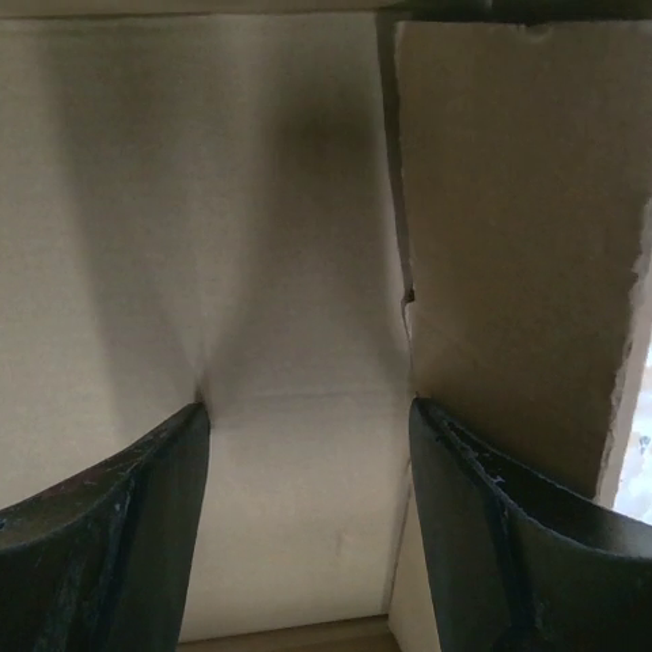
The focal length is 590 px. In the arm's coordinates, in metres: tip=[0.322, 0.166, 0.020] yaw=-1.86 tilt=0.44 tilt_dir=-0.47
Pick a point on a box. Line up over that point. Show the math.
Box: pixel (296, 211)
Spot straight below the gripper: (307, 402)
Gap right in the picture ≈ -0.002 m
Gap up in the picture ≈ 0.050 m
Picture right, in the arm's axes = (cos(yaw), sin(yaw)) = (cos(-1.86), sin(-1.86)) = (-0.285, -0.958)
Picture up, in the arm's axes = (-sin(yaw), cos(yaw)) = (0.958, -0.285)
Move = gap right × picture right + gap up × picture up = -0.002 × (-0.285, -0.958) + 0.050 × (0.958, -0.285) = (0.048, -0.012) m
New position = tip + move = (0.322, 0.166) + (0.048, -0.012) = (0.370, 0.154) m
Length of the move = √(0.048² + (-0.012)²) = 0.049 m
Already lined up (within 0.02 m)? 0.049 ≥ 0.02, so no
